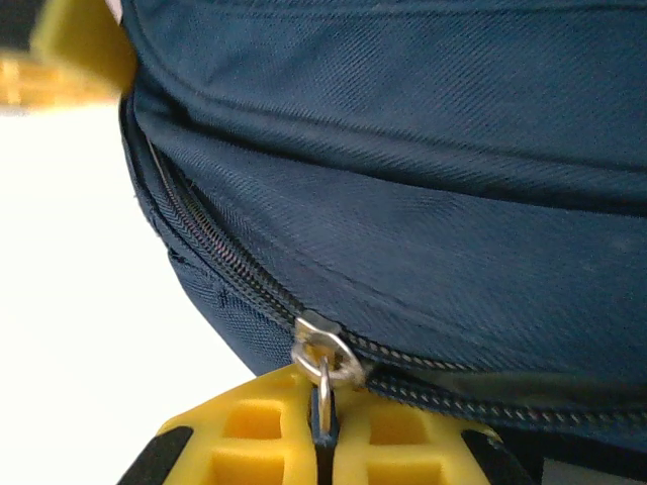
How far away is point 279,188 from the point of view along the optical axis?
0.085 meters

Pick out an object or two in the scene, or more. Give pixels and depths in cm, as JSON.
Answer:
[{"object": "silver slider", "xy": [326, 349], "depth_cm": 7.5}, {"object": "zip", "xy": [217, 253], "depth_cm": 9.6}]

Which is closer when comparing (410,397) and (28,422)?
(410,397)

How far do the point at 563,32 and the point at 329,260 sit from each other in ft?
0.173

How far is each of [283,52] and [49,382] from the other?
18.6 cm

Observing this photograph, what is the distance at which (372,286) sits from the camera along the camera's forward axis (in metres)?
0.075

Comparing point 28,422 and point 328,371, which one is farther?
point 28,422

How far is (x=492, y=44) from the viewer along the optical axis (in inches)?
2.46

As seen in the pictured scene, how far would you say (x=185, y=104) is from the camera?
105 millimetres

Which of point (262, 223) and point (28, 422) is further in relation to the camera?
point (28, 422)

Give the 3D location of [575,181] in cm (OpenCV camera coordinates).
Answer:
(3.9, -0.9, 6.1)

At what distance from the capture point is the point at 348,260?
0.077 m

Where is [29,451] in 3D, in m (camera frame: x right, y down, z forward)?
(-0.128, 0.092, 0.173)

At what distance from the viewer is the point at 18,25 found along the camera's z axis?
0.100 meters

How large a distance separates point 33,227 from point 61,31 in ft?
0.516

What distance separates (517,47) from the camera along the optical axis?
0.061 meters

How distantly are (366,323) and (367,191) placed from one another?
0.99 inches

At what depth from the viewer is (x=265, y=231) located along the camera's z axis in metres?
0.088
